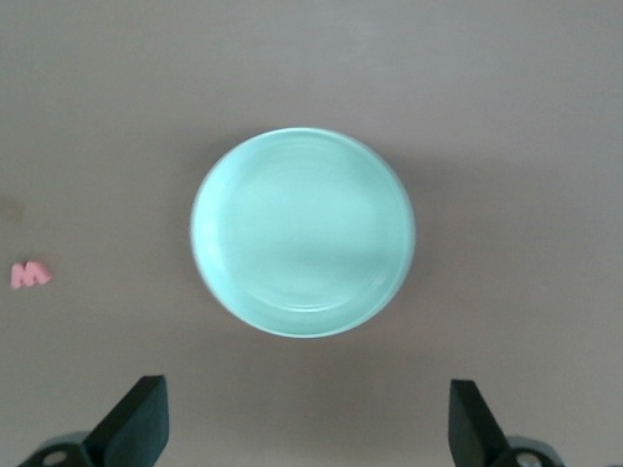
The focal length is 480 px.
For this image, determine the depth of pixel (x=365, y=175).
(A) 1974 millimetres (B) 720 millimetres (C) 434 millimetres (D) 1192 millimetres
(C)
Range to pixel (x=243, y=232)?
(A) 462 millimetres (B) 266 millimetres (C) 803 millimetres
(A)
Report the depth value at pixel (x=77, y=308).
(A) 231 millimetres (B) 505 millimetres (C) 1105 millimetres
(B)
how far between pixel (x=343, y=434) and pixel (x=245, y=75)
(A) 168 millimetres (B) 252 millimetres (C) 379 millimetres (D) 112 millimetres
(C)
